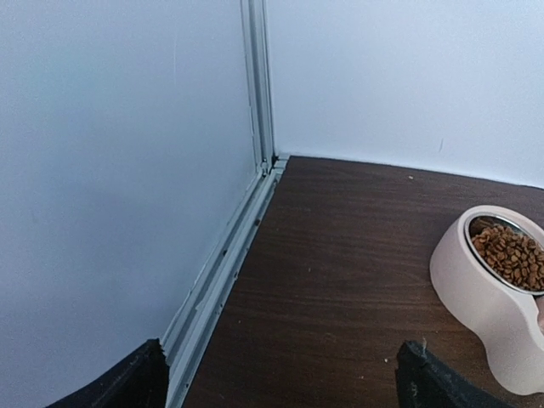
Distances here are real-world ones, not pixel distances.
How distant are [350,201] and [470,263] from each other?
0.187 metres

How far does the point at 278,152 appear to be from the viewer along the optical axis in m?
0.521

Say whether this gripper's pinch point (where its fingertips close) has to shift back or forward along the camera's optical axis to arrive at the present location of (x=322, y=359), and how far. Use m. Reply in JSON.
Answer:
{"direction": "forward", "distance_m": 0.117}

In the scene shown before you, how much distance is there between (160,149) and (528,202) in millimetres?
531

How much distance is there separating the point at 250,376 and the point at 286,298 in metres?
0.083

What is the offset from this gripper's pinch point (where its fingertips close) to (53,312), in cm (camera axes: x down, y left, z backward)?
(0.7, 13.7, -3.4)

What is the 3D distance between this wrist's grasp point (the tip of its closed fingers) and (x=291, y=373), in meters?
0.131

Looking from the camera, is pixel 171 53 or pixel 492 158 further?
pixel 492 158

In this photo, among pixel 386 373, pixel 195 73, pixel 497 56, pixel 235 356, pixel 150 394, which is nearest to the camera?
pixel 150 394

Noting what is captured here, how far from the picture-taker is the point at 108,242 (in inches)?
6.98

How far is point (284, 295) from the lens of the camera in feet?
0.864

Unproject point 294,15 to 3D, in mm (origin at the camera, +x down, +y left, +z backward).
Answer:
(-303, -23, -369)

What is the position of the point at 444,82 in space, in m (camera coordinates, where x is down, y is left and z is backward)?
(-0.205, -0.259, -0.369)

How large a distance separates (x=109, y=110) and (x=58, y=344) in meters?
0.158

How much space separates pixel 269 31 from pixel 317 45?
8.0 centimetres

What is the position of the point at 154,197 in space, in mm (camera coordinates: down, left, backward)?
(-13, 107, -227)

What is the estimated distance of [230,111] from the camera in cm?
36.8

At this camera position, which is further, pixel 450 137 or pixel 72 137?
pixel 450 137

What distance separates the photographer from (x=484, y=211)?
26.5 centimetres

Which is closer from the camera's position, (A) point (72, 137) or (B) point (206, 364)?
(A) point (72, 137)

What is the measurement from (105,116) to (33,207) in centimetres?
7.9

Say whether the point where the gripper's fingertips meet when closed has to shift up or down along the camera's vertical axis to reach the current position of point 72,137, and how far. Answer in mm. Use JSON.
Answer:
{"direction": "up", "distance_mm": 99}

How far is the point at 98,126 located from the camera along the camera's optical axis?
157 millimetres

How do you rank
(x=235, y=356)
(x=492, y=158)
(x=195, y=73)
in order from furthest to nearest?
1. (x=492, y=158)
2. (x=195, y=73)
3. (x=235, y=356)

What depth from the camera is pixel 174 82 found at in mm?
235

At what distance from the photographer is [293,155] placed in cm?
47.8

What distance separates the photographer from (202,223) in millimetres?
316
